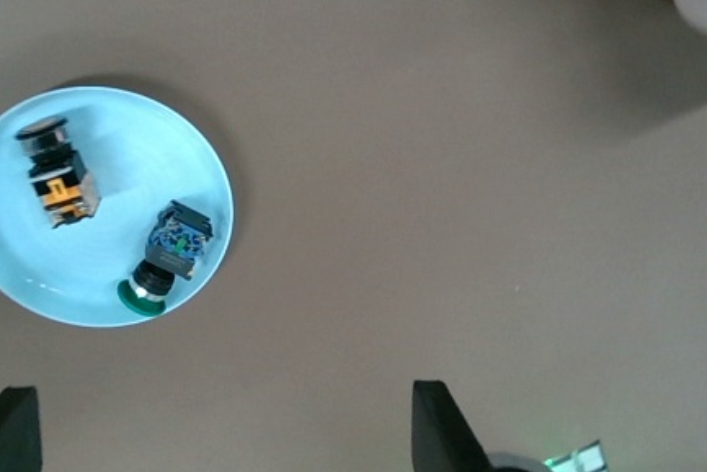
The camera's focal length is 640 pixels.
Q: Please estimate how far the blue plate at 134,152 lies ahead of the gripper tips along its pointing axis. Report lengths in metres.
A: 0.277 meters
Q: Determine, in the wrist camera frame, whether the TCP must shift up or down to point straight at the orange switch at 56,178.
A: Up
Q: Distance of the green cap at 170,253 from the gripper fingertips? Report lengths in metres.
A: 0.277 meters
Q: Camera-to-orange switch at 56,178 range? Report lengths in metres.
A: 0.401 meters
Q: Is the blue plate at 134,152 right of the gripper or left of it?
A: Left
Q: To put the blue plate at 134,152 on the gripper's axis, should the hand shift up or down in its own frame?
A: Up
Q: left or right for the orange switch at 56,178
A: Left
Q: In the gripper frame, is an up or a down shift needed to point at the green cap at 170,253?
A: Down
